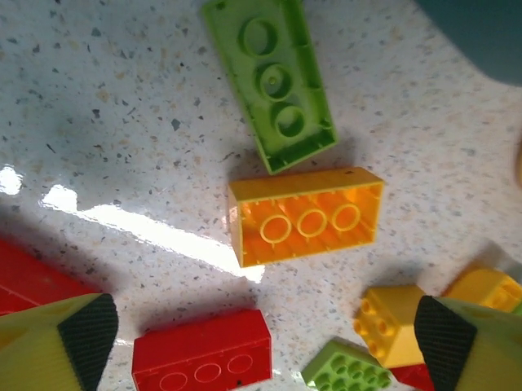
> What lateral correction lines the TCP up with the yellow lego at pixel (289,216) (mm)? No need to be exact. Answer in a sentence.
Lining my fingers up with the yellow lego at pixel (289,216) takes a sideways move of 10mm to the right.
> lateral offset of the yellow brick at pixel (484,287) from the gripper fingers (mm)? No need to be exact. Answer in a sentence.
Centering the tool tip on the yellow brick at pixel (484,287) calls for a sideways translation of 137mm to the right.
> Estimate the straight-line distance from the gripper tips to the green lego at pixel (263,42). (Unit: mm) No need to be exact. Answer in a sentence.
The Euclidean distance from the gripper fingertips to the green lego at pixel (263,42) is 91mm.
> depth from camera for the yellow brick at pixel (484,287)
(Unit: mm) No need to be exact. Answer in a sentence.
The distance from the camera to the yellow brick at pixel (484,287) is 196mm.
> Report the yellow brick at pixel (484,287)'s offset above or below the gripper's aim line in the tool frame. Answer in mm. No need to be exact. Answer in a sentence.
In the gripper's frame, the vertical correction needed to align with the yellow brick at pixel (484,287) is 68mm down.
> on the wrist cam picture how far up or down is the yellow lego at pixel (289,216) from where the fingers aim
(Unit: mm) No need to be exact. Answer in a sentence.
Viewed through the wrist-mounted camera, the yellow lego at pixel (289,216) is displaced vertically from the gripper's boresight by 4mm up.
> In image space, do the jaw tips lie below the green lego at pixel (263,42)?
Yes.
